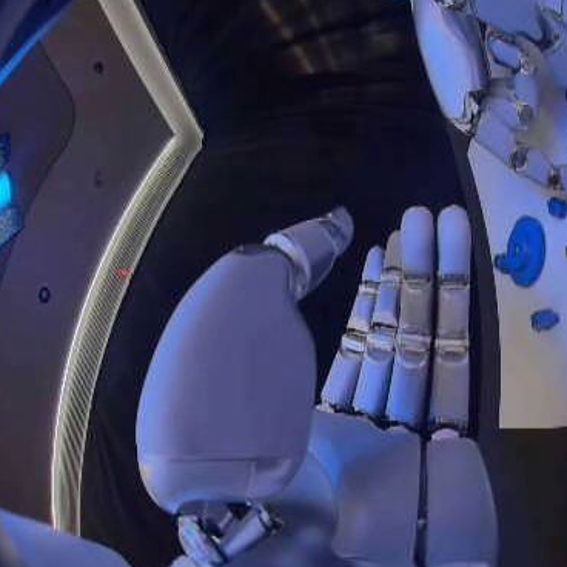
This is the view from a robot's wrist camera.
[INFO] the surface at (231, 142) distance to camera: 126.2 centimeters
[INFO] closest to lens, the surface at (154, 308) or the surface at (275, 73): the surface at (154, 308)
[INFO] depth reading for the surface at (315, 164): 87.9 centimeters
